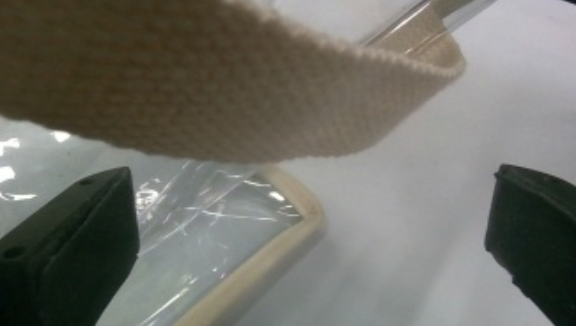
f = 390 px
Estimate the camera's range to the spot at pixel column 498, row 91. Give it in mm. That's 312 mm.
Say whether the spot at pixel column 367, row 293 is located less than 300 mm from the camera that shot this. yes
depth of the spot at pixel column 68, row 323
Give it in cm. About 6 cm.
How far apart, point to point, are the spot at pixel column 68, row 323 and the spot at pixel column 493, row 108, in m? 0.30 m
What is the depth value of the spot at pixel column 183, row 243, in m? Estimated at 0.16 m.
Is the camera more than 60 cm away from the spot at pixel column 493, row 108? no
